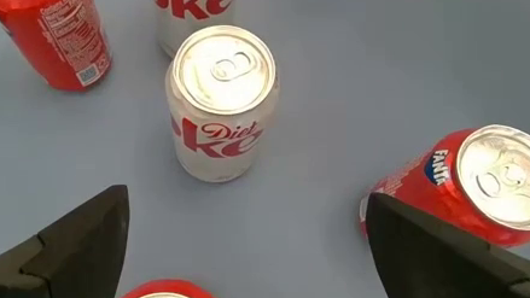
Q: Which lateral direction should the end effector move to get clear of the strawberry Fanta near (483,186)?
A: left
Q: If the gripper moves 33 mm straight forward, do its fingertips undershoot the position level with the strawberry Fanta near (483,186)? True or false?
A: true
